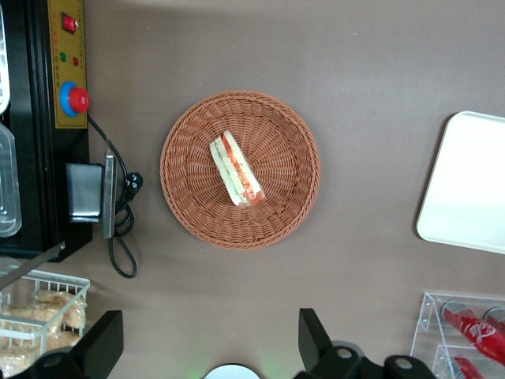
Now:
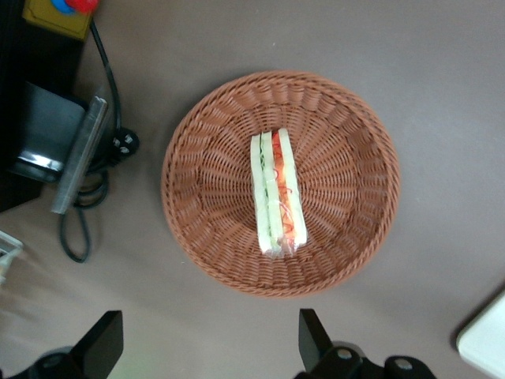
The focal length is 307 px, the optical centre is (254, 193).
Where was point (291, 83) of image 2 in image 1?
[217, 101]
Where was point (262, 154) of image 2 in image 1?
[218, 151]
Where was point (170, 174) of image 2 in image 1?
[168, 187]
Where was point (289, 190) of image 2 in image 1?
[241, 164]
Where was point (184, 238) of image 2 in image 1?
[192, 226]
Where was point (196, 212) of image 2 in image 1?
[194, 208]
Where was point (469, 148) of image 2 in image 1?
[353, 94]
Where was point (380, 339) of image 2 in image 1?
[363, 251]
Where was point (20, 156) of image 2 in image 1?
[72, 213]
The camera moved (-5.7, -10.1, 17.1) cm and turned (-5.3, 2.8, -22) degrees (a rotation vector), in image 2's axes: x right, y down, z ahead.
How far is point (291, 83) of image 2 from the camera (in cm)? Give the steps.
In image 1: (217, 101)
Lens distortion: small
Corrected for the turn = (217, 101) rotated by (5.3, -2.8, 22) degrees = (245, 59)
Disparity in x = 245 - 291 = -46 px
Pixels from centre = 245 - 254 = -9 px
Depth = (focal length * move right - pixels from centre * move ahead) / disparity = (307 * (-5.7) - (-9) * 17.1) / (-46) = (-1749.9 - (-153.9)) / (-46) = -1596 / (-46) = 34.7 cm
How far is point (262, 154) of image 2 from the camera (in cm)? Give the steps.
In image 1: (218, 151)
Lens distortion: small
Corrected for the turn = (218, 151) rotated by (5.3, -2.8, 22) degrees = (227, 108)
Disparity in y = 108 - 154 = -46 px
Pixels from centre = 108 - 193 = -85 px
Depth = (focal length * move down - pixels from centre * move ahead) / disparity = (307 * (-10.1) - (-85) * 17.1) / (-46) = (-3100.7 - (-1453.5)) / (-46) = -1647.2 / (-46) = 35.8 cm
